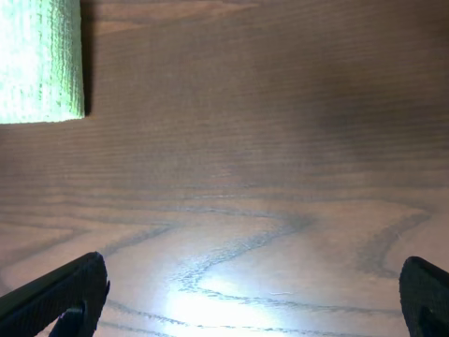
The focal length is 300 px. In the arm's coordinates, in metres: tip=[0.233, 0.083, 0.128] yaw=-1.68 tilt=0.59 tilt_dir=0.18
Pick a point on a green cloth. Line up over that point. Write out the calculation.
Green cloth: pixel (16, 36)
Where the gripper would land: (284, 236)
Error right in the picture ≈ -0.216 m
Error up in the picture ≈ 0.159 m
Picture right, in the arm's axes = (cos(yaw), sin(yaw)) = (cos(-1.68), sin(-1.68)) = (-0.109, -0.994)
Picture up, in the arm's axes = (-sin(yaw), cos(yaw)) = (0.994, -0.109)
Move = error right * picture right + error up * picture up = -0.216 * (-0.109, -0.994) + 0.159 * (0.994, -0.109) = (0.182, 0.197) m
New position = tip + move = (0.233, 0.083) + (0.182, 0.197) = (0.415, 0.280) m
Length of the move = sqrt(0.182^2 + 0.197^2) = 0.268 m
Lined up already (within 0.02 m)? 0.268 >= 0.02, so no
